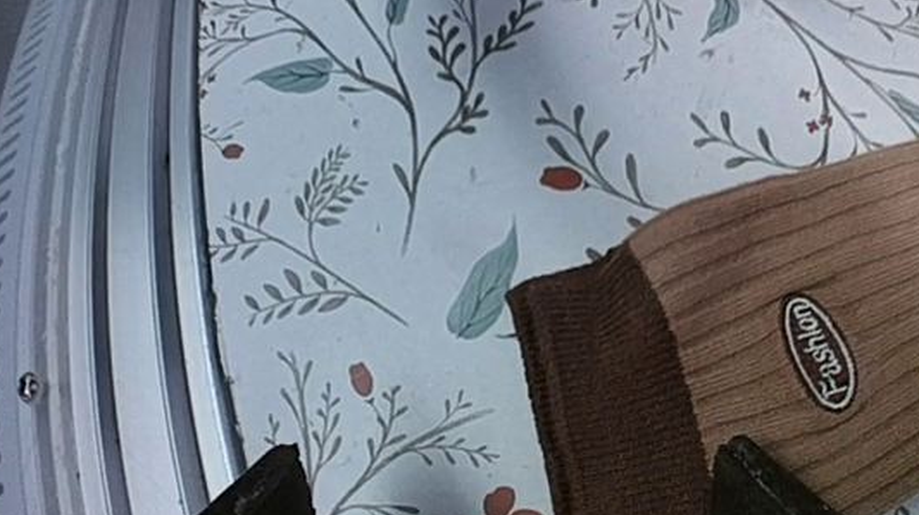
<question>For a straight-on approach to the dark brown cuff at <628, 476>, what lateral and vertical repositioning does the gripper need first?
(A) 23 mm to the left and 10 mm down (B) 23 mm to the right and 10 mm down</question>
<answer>B</answer>
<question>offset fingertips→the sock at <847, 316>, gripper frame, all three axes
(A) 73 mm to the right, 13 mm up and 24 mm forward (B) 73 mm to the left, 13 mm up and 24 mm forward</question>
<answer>A</answer>
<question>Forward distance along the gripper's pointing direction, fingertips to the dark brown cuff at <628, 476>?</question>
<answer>6 mm</answer>
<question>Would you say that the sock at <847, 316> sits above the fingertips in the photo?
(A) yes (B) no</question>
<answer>A</answer>
